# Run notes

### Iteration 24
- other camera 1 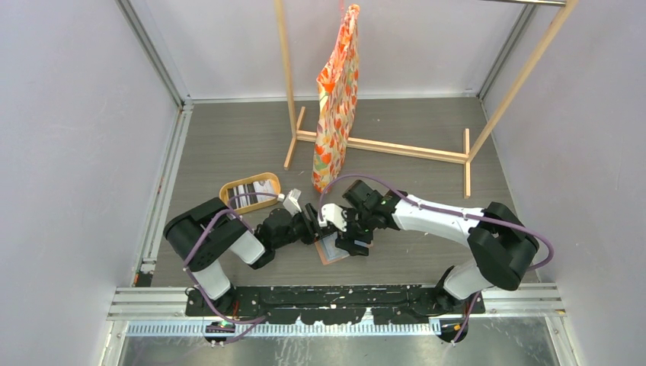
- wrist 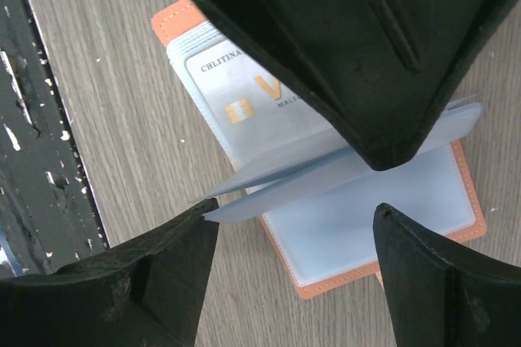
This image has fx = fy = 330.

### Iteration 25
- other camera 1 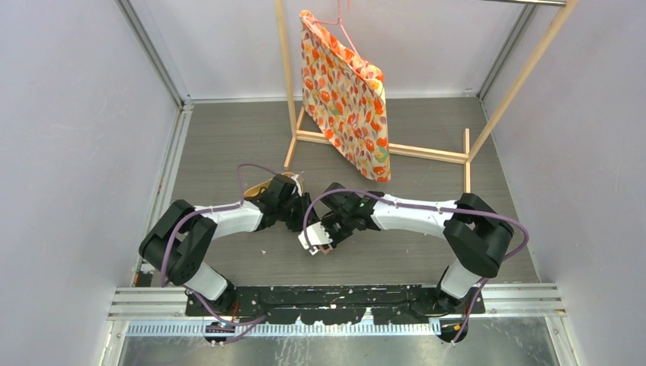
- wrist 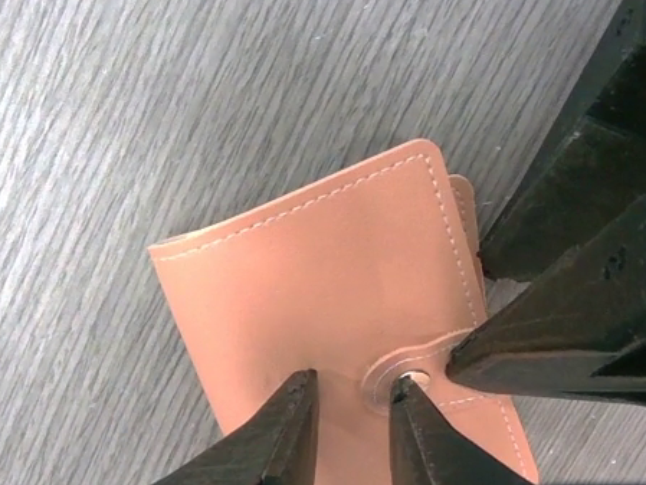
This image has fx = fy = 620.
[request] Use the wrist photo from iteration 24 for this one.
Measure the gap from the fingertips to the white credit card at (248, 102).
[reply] 2.0 inches.
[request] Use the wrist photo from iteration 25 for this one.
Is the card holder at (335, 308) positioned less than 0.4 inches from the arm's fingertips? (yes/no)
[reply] No.
